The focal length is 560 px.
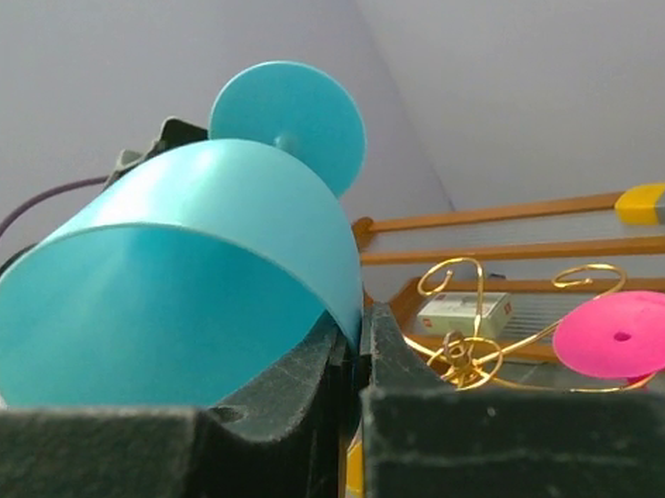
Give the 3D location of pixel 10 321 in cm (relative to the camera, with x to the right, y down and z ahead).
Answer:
(-7.4, 1.7, 13.4)

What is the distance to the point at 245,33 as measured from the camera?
879 millimetres

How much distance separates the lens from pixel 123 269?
0.542ft

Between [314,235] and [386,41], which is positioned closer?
[314,235]

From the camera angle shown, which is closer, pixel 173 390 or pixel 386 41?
pixel 173 390

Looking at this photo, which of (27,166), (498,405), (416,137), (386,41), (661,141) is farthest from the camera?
(416,137)

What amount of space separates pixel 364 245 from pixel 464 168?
33.3 cm

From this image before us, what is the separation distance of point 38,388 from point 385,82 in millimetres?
945

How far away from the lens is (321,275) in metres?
0.12

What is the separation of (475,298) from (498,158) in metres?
0.33

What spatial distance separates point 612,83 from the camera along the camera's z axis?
68.5 cm

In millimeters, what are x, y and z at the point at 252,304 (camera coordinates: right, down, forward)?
(-25, 17, 177)

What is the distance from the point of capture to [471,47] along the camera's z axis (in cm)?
83.0

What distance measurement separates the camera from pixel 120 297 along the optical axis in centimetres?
16.2

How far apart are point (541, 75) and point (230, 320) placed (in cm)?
72.4

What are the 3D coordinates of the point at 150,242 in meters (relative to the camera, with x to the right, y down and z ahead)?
(-0.055, -0.002, 0.174)

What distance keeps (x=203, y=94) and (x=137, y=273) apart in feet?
2.43

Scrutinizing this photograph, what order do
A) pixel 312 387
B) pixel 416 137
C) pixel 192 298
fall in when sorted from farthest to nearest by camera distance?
1. pixel 416 137
2. pixel 192 298
3. pixel 312 387

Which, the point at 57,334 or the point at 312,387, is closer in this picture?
the point at 312,387

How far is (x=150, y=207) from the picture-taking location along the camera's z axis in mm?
116

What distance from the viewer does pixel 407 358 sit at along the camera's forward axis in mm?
99

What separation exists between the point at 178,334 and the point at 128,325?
14 millimetres

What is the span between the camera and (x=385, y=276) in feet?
2.94
